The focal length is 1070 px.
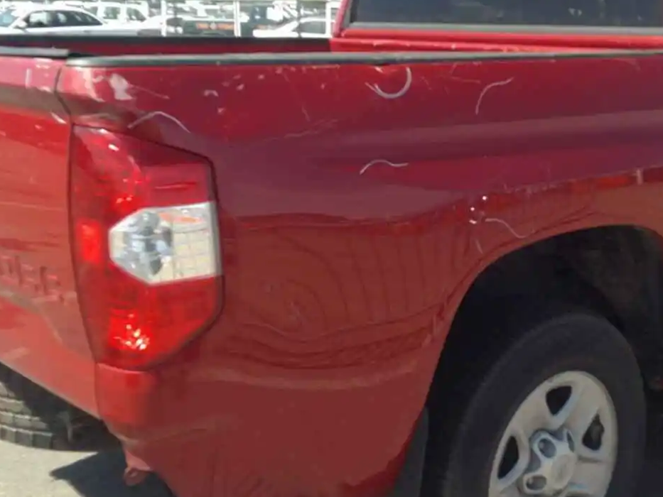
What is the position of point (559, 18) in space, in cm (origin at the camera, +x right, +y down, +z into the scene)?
(81, -83, 375)

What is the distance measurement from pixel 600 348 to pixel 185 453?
1.23 meters

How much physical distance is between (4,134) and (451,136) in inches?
37.3

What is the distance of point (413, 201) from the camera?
232 cm

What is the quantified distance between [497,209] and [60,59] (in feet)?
3.30

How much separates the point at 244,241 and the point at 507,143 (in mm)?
753

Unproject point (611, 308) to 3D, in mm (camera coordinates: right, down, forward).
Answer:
(838, 181, 3143)

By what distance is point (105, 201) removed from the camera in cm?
207

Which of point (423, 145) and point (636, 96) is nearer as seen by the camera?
point (423, 145)

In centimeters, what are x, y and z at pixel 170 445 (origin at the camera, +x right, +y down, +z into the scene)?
(-31, 38, 215)

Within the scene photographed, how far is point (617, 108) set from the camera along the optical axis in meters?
2.79

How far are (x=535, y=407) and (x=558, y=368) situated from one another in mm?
122

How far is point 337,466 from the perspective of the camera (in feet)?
7.80

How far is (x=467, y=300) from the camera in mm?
2754

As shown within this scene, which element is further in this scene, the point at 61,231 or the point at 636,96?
the point at 636,96

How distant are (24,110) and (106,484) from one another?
1.96 meters

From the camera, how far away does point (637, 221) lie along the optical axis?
2.85 metres

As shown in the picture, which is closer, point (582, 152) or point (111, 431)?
point (111, 431)

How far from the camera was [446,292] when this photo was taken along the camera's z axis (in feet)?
7.99

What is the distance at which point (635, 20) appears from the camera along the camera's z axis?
3459 mm

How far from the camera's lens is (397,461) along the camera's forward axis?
2.50 m
